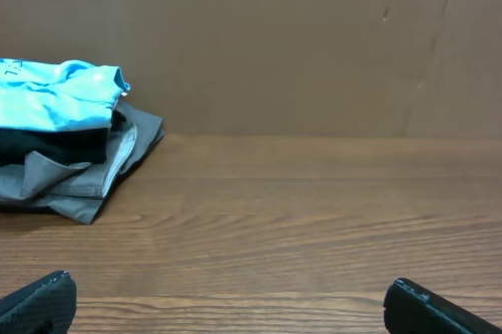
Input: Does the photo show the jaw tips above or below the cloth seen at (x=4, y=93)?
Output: below
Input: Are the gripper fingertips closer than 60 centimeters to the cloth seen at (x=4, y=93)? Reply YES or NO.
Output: YES
